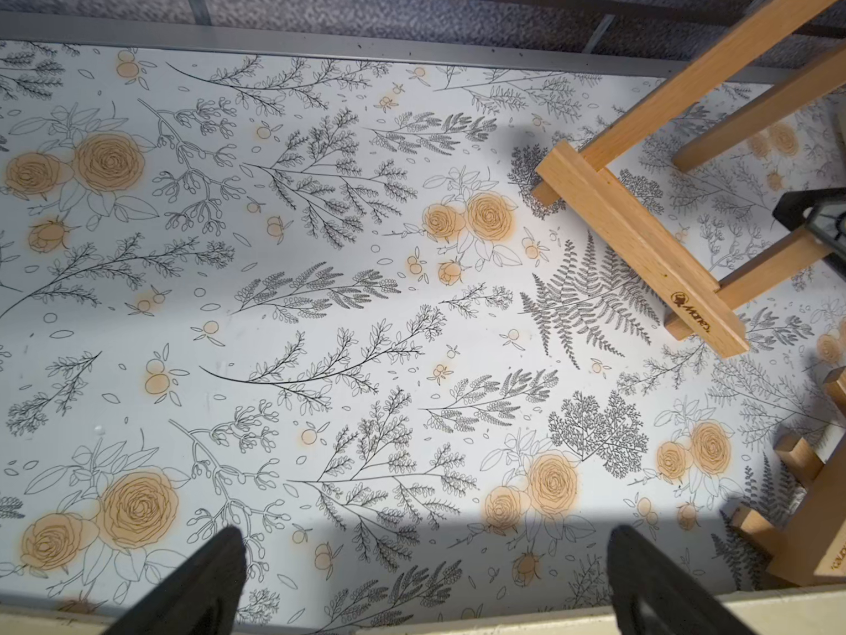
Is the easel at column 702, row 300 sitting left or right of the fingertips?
right
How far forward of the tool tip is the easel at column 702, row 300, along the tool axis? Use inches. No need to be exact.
7 in
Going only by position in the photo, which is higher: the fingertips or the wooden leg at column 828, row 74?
the wooden leg at column 828, row 74
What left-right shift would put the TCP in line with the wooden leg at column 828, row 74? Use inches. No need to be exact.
right by 11 in
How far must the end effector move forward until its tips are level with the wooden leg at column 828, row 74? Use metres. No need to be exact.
0.23 m
